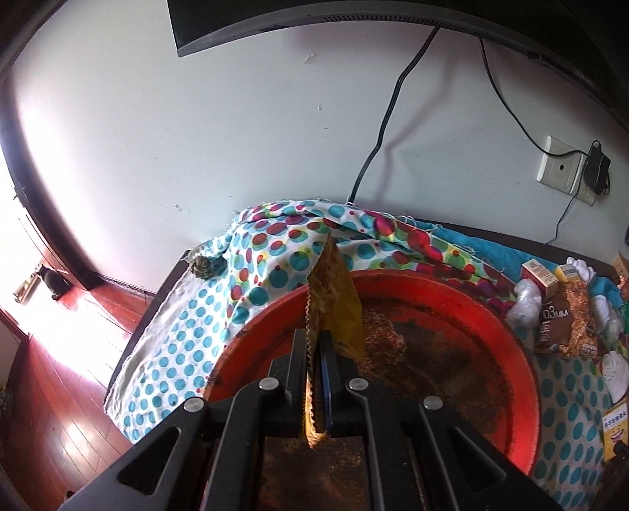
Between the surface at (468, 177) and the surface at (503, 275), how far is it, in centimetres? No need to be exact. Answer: Around 16 cm, point to point.
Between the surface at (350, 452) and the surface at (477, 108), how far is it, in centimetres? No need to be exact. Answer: Around 43 cm, point to point.
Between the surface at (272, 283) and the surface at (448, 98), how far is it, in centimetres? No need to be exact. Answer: Around 34 cm, point to point.
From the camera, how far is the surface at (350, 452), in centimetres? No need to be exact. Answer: Roughly 17 cm from the viewpoint.
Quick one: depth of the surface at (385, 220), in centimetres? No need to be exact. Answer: Estimated at 32 cm.
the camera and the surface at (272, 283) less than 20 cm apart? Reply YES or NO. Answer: NO
